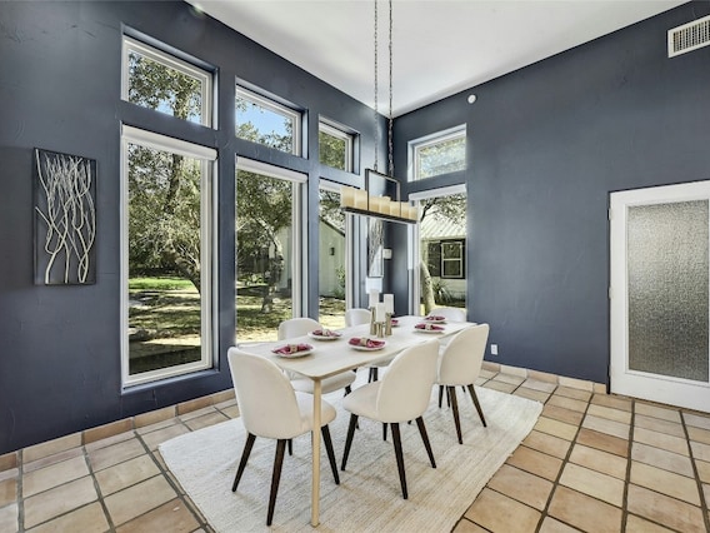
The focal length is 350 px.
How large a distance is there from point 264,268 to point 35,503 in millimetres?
2419

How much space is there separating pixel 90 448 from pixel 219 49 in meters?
3.45

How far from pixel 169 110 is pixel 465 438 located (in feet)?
11.8

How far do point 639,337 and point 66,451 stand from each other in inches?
189

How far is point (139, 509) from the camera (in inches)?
71.4

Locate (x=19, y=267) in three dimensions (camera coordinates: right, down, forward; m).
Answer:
(-2.15, 0.00, 2.23)

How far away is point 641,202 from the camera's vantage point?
327 cm

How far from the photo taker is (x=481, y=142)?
435 cm

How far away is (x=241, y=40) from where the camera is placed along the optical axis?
342cm

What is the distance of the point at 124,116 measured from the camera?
2661 mm

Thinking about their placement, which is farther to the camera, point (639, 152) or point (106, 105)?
point (639, 152)

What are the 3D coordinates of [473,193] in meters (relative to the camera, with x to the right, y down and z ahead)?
(1.51, -0.94, 4.44)

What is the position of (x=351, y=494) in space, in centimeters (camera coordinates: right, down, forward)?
(-2, 126, 192)

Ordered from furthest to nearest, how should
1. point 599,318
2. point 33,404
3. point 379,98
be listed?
point 379,98, point 599,318, point 33,404

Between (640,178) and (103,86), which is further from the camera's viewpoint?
(640,178)

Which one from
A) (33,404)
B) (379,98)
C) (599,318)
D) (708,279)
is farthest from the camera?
(379,98)

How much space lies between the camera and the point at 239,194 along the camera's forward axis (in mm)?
3537

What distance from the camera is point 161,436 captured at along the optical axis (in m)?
2.60

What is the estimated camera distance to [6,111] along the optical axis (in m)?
2.18

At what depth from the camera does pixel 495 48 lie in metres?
3.62

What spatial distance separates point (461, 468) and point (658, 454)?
1.38 m

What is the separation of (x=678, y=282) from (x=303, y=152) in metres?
3.94

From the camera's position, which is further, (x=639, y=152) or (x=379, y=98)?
(x=379, y=98)
